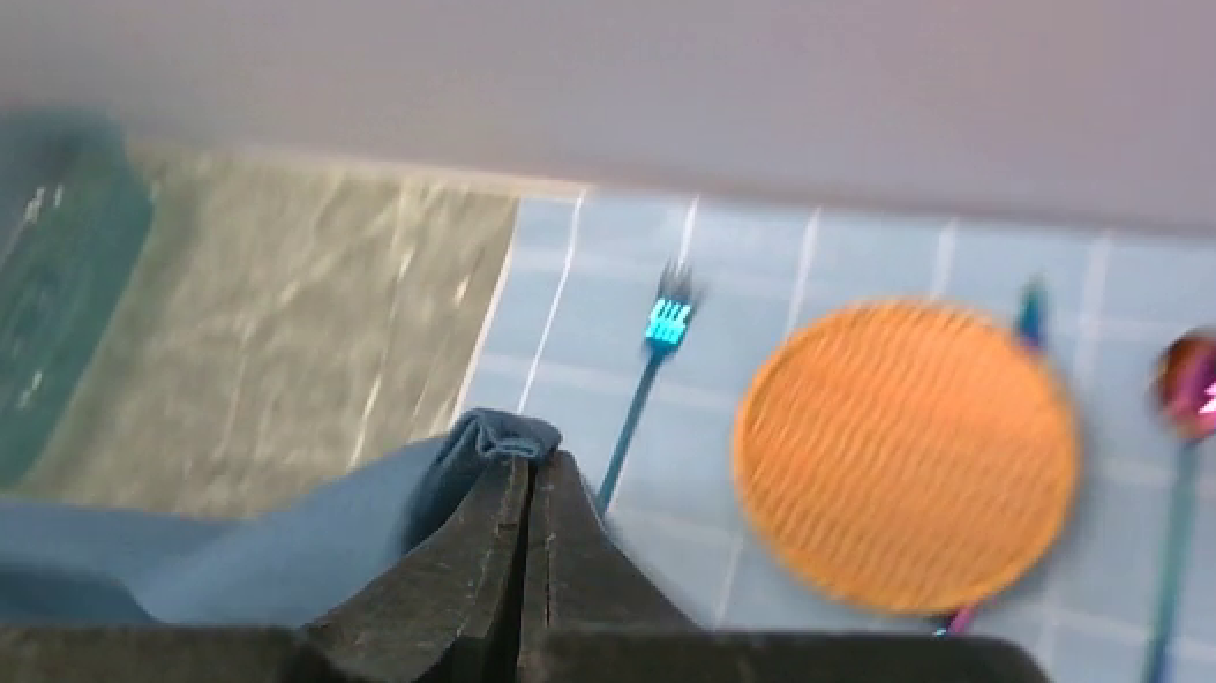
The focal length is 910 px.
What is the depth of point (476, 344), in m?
0.648
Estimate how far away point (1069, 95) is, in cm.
44.5
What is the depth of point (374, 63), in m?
0.620
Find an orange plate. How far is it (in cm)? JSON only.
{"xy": [905, 439], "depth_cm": 51.1}
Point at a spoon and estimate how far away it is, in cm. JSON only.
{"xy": [1203, 386], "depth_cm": 45.9}
